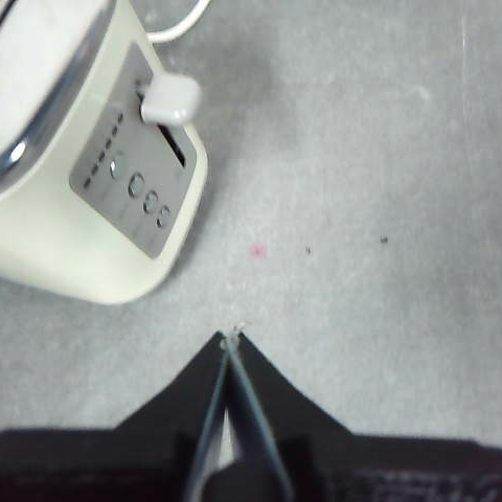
In the camera's image, would moving the toaster near x=51, y=154 straight to the right head it toward the button near x=151, y=199?
Answer: yes
Should I tell a person facing the camera to turn to their right from the button near x=151, y=199 to find the toaster near x=51, y=154?
Answer: yes
